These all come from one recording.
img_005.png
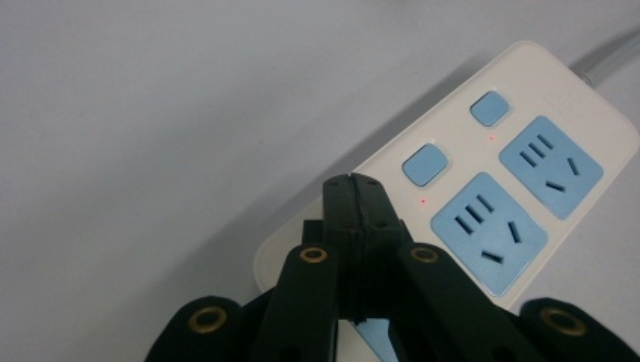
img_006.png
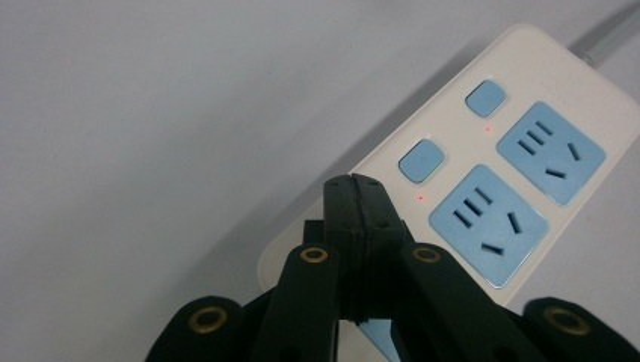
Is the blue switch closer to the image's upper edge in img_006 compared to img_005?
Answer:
Yes
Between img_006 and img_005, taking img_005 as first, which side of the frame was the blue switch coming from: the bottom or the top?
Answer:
The bottom
